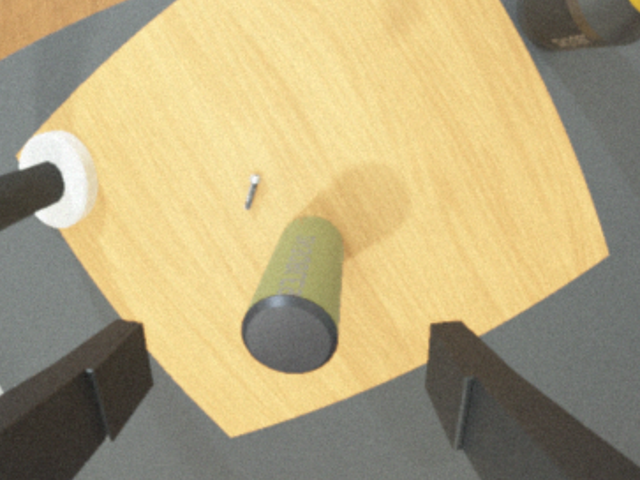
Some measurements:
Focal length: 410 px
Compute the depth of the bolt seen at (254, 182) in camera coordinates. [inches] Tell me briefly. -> Depth: 12.2 in.
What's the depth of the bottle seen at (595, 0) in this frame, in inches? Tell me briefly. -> Maybe 6.2 in.
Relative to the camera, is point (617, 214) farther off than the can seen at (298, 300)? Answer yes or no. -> yes
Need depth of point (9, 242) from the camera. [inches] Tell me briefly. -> 14.5 in.
